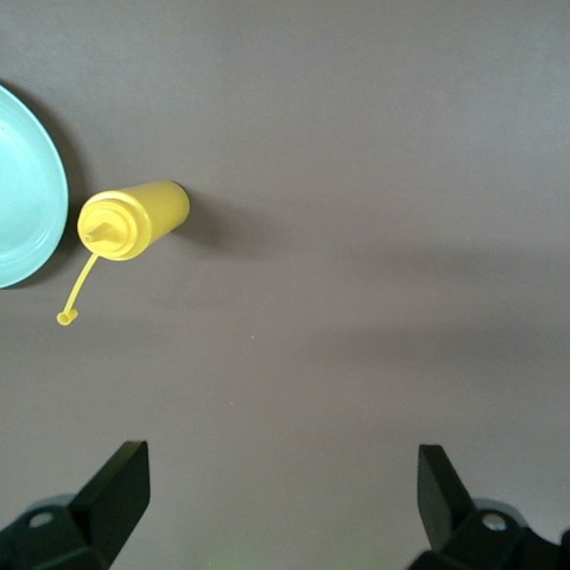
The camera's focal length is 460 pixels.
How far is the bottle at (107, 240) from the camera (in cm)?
28.4
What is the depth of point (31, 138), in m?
0.408
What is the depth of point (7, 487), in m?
0.527
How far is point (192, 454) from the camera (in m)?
0.526
